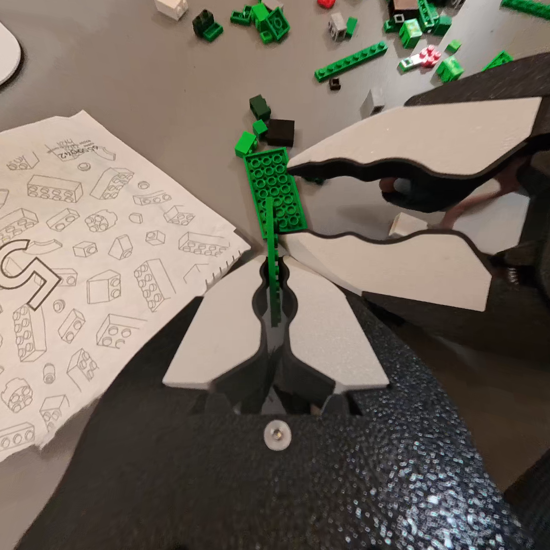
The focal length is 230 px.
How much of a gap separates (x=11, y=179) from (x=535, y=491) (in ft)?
1.214

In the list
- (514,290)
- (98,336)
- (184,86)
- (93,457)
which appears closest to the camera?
(93,457)

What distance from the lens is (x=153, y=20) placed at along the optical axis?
190 millimetres

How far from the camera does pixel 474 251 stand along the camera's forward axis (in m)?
0.082

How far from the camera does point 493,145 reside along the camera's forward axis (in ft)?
0.259

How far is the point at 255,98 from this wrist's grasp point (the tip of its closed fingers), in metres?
0.127

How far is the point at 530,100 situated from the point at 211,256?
148mm

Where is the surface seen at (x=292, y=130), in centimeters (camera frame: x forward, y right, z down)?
(16.9, 1.3, -10.6)

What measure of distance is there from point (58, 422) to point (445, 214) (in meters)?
0.266

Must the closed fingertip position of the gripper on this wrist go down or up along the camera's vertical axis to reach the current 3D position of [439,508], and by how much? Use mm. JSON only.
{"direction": "down", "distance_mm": 50}

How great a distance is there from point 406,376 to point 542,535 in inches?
7.01

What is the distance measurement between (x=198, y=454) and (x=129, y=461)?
1.3 cm

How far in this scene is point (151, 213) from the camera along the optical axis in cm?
14.9

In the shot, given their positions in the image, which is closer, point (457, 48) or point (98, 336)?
point (98, 336)

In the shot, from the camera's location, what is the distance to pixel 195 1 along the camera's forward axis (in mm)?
194

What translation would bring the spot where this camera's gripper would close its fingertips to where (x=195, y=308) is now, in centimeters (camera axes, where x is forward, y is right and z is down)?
(-5.5, -3.1, 2.2)

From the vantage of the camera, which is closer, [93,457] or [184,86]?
[93,457]

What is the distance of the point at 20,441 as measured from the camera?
11.6cm

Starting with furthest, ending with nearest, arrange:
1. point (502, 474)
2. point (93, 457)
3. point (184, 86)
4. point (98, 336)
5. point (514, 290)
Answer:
1. point (184, 86)
2. point (502, 474)
3. point (98, 336)
4. point (514, 290)
5. point (93, 457)

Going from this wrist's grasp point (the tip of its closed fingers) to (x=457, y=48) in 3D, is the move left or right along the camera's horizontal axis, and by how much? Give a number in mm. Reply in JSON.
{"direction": "right", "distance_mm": 151}

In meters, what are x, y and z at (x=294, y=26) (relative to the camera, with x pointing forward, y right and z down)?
(0.192, 0.016, -0.207)

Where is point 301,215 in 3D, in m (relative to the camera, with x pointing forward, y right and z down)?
(0.163, 0.019, -0.042)

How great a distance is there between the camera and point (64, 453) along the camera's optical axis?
14.1 centimetres

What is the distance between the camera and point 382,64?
0.618 feet

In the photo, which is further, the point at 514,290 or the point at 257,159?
the point at 257,159

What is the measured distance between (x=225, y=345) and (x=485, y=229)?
0.662 ft

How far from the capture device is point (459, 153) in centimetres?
8.3
